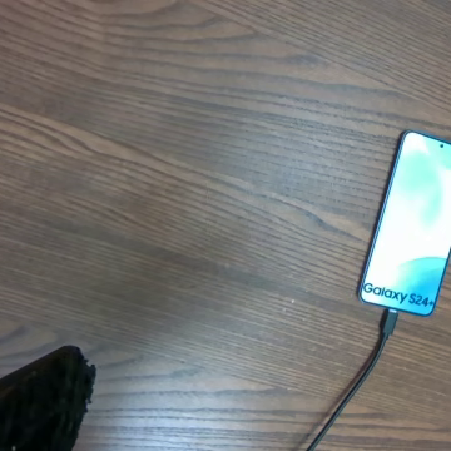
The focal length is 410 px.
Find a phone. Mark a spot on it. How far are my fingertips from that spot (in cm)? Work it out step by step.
Where the fingertips would meet: pixel (282, 370), depth: about 9.5 cm
Phone: pixel (434, 164), depth: about 36.1 cm
Forward = object depth - fingertip depth = 36.1 - 9.5 = 26.6 cm
Right of the fingertips: about 13.2 cm
Down from the fingertips: about -8.8 cm
Distance = sqrt(forward^2 + right^2 + down^2) = sqrt(26.6^2 + 13.2^2 + (-8.8)^2) = 31.0 cm
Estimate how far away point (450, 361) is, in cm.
39.2
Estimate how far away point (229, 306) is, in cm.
34.7
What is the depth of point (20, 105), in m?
0.305
